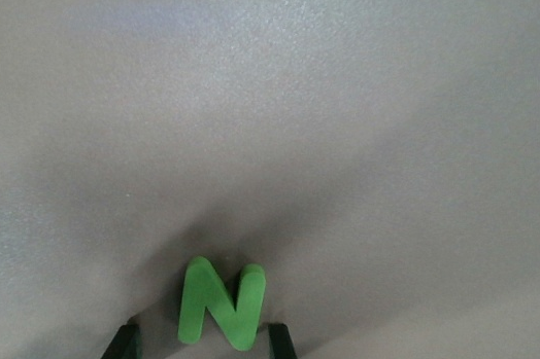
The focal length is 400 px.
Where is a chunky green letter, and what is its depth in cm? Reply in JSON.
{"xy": [205, 292], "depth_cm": 14.6}
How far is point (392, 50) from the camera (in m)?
0.137
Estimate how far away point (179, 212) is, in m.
0.147
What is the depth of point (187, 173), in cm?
14.4
